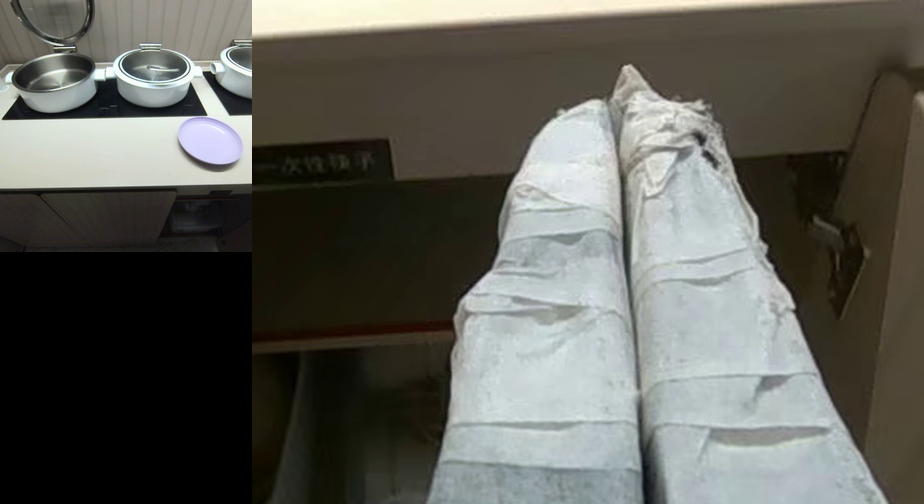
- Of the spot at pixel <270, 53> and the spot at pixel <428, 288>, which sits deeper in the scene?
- The spot at pixel <428, 288>.
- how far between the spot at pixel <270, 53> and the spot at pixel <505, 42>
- 3.4 inches.
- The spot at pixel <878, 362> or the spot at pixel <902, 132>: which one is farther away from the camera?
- The spot at pixel <878, 362>.
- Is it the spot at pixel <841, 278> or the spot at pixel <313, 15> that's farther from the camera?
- The spot at pixel <841, 278>.
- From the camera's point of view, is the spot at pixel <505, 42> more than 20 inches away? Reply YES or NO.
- NO.
